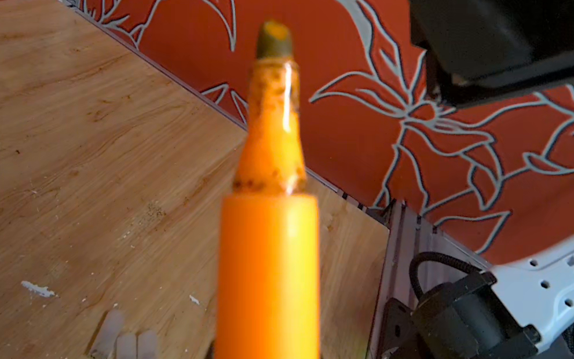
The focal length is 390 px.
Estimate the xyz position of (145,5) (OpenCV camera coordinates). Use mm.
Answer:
(-268, -308, 685)

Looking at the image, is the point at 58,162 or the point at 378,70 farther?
the point at 378,70

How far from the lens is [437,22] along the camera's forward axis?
0.094m

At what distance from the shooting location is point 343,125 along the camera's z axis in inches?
26.35

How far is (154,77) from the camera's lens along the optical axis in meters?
0.618

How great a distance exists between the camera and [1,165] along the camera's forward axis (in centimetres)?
38.5

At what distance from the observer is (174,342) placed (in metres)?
0.357

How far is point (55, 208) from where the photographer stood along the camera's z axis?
384mm

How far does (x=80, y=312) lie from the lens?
33.4 cm

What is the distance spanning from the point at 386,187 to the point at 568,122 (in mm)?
266

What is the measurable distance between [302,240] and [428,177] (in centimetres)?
65.2

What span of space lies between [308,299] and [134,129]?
1.690 feet

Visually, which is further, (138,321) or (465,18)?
(138,321)

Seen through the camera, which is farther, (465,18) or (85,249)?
(85,249)

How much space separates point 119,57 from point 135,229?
33.6cm

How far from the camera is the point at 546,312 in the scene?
0.341 m

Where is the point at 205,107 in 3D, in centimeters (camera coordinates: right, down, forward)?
(-13.7, -11.4, 62.6)

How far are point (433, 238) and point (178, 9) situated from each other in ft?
1.876

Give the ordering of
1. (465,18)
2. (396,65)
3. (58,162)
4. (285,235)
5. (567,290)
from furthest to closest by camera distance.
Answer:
(396,65)
(58,162)
(567,290)
(465,18)
(285,235)

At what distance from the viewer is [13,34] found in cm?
52.8

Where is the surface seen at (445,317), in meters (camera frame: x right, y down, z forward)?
(0.132, 0.106, 0.358)

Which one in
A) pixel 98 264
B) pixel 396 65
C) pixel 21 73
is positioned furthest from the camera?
pixel 396 65

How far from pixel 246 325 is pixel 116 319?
33.4 centimetres
